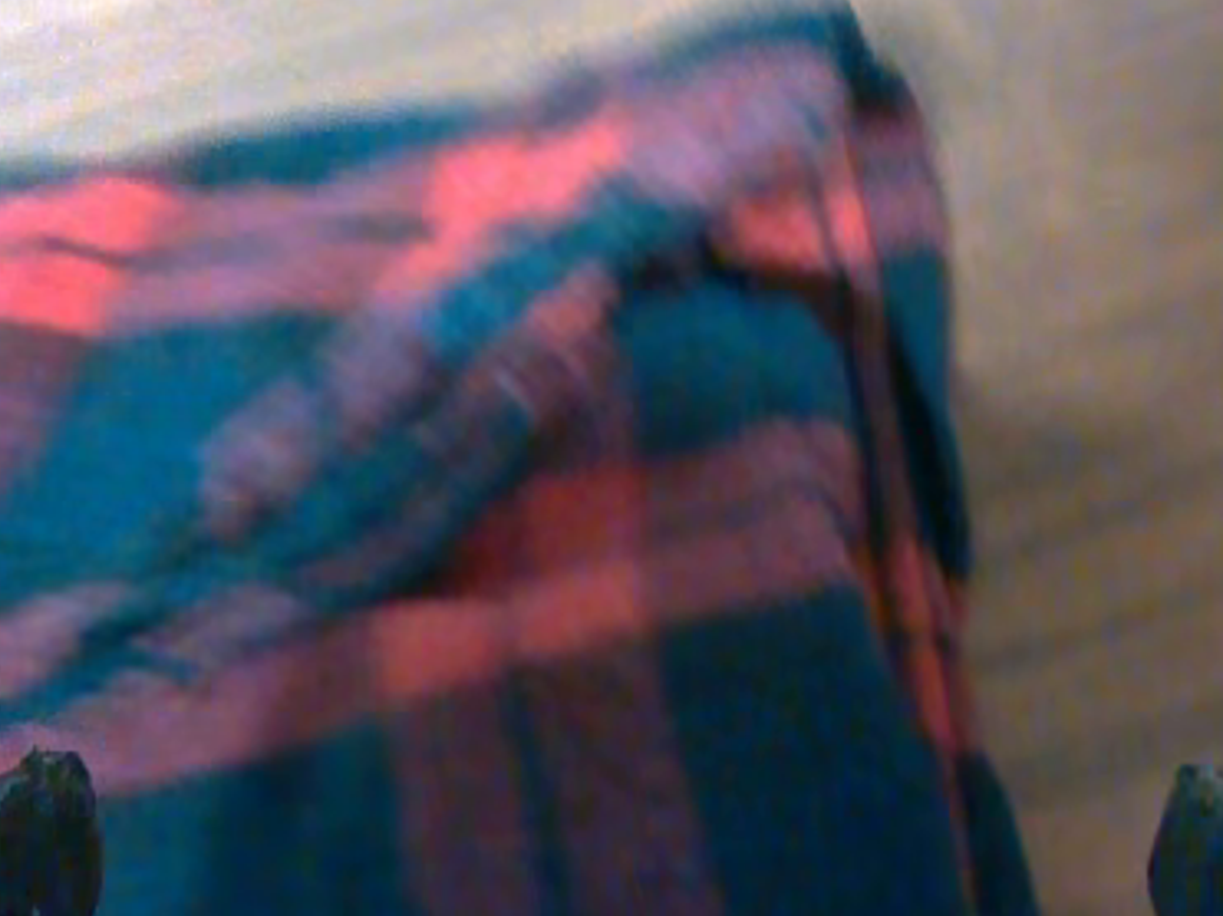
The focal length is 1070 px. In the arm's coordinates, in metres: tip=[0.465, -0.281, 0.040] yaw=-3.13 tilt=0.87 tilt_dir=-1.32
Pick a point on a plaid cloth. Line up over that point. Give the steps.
Plaid cloth: pixel (337, 466)
Going straight down, the gripper lands at: (627, 851)
Offset right in the image ≈ -0.039 m
Offset up in the image ≈ 0.045 m
Image right, in the arm's axes = (cos(yaw), sin(yaw)) = (cos(-3.13), sin(-3.13)) = (-1.000, -0.012)
Image up, in the arm's axes = (-sin(yaw), cos(yaw)) = (0.012, -1.000)
Move = offset right × image right + offset up × image up = -0.039 × (-1.000, -0.012) + 0.045 × (0.012, -1.000) = (0.040, -0.045) m
Goal = tip + move = (0.465, -0.281) + (0.040, -0.045) = (0.505, -0.326) m
Distance to move = √(0.040² + (-0.045)²) = 0.060 m
Already lined up (within 0.02 m)? 0.060 ≥ 0.02, so no
